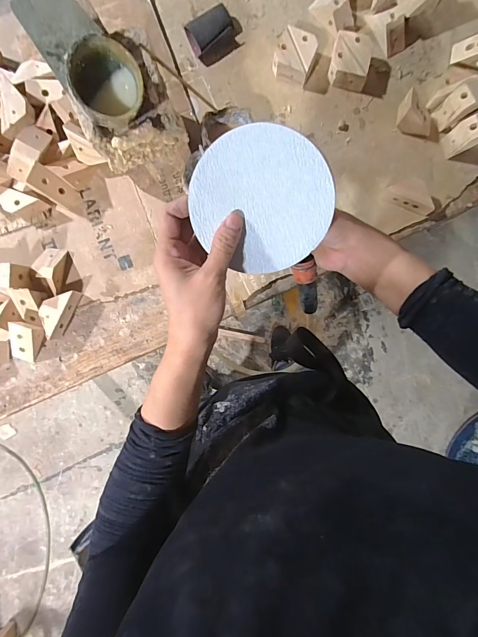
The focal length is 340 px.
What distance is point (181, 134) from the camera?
44.6cm

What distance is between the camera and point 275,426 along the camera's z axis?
34.5 centimetres

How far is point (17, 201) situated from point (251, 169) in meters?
0.445

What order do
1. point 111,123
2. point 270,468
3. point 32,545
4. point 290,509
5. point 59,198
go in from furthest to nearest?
point 32,545, point 59,198, point 111,123, point 270,468, point 290,509

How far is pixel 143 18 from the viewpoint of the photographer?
57.8cm

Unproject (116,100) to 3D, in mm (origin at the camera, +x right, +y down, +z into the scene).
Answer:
(-146, -261, 412)

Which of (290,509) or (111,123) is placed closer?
(290,509)

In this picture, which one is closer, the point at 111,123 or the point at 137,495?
the point at 137,495

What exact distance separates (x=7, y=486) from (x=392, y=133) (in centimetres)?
168.5

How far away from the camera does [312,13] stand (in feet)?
1.926

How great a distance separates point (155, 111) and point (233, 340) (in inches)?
39.34

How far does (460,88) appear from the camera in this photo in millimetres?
536

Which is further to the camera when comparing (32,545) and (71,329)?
(32,545)

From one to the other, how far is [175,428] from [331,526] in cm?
16.4

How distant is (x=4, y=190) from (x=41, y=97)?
0.519 feet

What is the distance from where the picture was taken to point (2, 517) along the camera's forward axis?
133.2 centimetres

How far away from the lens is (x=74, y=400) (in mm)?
1343

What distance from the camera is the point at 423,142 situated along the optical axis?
58.4 cm

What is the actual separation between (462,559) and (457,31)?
2.548 ft

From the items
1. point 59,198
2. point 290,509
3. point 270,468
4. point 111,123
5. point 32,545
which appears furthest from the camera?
point 32,545

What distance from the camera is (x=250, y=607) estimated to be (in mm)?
173

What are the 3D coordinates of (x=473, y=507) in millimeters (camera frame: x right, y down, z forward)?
(124, 100, 182)

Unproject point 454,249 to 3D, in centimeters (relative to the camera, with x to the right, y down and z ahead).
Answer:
(87.2, -27.9, 139.4)
